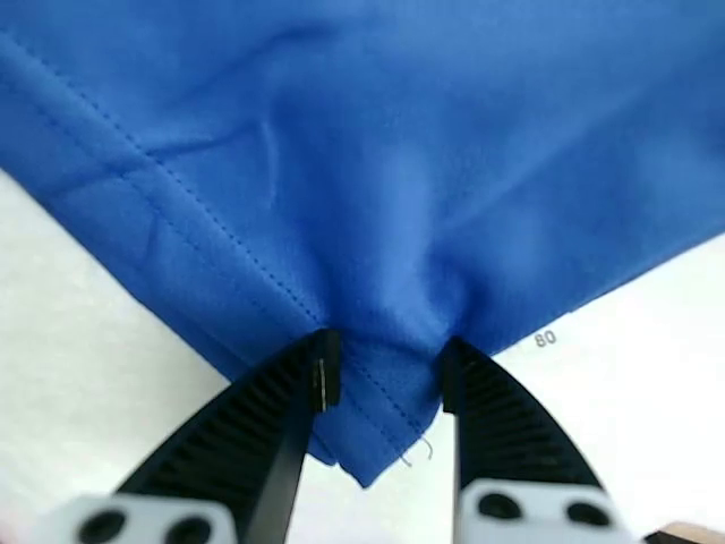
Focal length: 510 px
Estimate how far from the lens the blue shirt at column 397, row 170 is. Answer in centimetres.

11.0 centimetres

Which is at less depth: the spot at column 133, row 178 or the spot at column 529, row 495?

The spot at column 529, row 495

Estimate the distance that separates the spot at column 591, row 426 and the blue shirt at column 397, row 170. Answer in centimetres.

8.8 centimetres

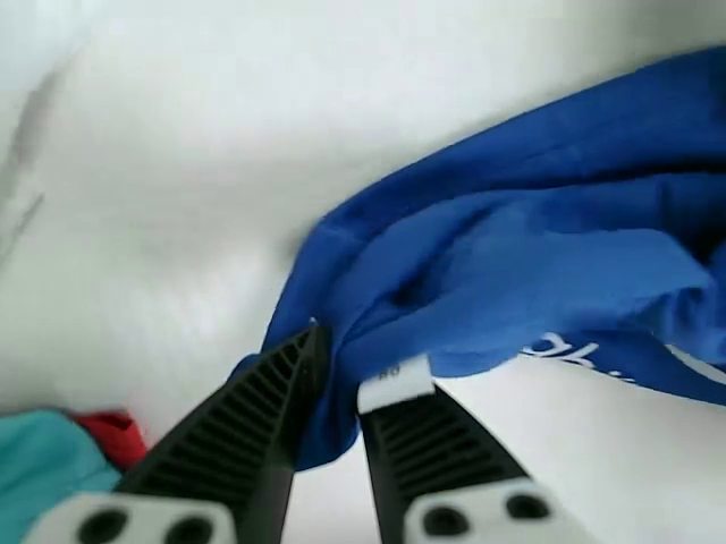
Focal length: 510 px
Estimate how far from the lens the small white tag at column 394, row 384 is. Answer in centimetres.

10.5 centimetres

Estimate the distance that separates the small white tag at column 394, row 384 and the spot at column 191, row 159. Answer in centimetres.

10.3 centimetres

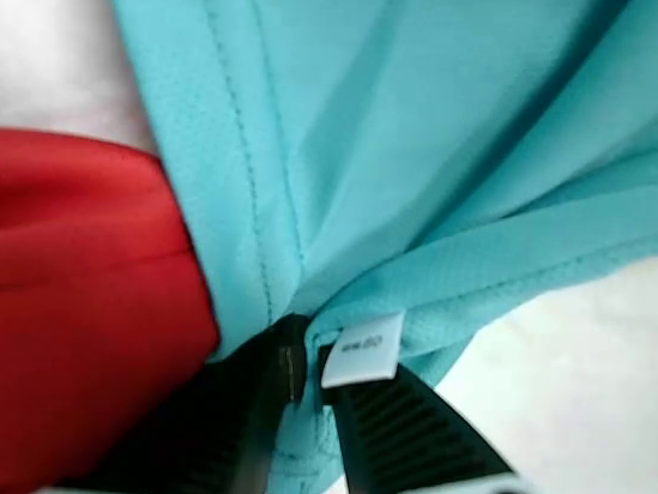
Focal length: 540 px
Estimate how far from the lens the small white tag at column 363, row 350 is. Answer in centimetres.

11.1 centimetres

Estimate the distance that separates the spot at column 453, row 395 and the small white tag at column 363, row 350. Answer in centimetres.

3.9 centimetres

